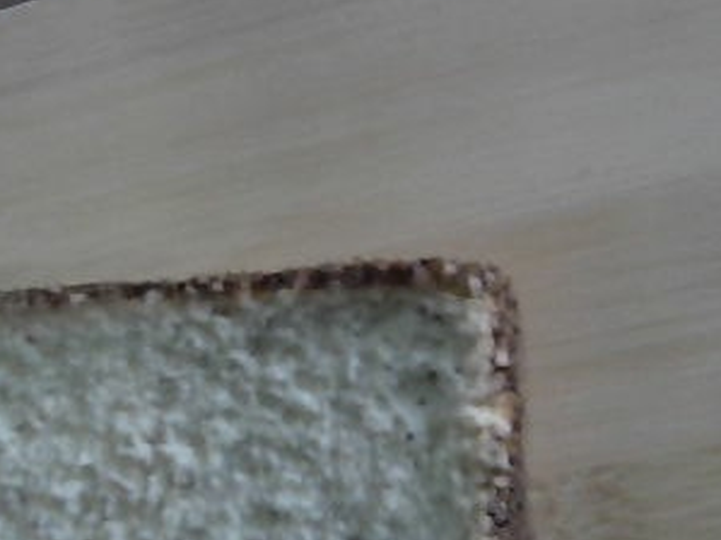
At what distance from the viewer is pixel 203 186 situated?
0.586 ft

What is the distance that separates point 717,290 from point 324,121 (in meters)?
0.065

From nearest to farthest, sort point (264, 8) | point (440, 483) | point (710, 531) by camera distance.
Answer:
1. point (440, 483)
2. point (710, 531)
3. point (264, 8)

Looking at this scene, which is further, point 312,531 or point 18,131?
point 18,131

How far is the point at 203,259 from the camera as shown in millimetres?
177

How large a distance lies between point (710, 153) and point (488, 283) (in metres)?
0.047

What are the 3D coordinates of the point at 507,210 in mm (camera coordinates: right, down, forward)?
(22, -9, 167)

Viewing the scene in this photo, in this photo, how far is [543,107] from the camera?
0.168 meters

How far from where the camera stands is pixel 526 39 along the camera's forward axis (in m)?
0.170

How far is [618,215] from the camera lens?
0.164 meters

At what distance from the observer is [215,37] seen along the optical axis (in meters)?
0.182

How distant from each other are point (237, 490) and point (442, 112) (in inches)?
2.69

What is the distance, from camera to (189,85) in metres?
0.182

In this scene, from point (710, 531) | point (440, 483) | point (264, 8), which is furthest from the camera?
point (264, 8)

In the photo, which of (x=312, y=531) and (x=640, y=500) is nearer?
(x=312, y=531)

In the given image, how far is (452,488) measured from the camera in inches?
5.22

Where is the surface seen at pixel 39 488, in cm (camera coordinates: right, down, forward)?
(-4.0, 2.7, 13.9)

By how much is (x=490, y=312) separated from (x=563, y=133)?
0.042m

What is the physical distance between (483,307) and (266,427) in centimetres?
3.0

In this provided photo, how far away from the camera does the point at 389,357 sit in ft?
0.445

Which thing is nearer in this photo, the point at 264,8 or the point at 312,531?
the point at 312,531

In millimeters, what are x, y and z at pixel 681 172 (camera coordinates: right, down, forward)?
(47, -14, 162)

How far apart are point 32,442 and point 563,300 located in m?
0.077
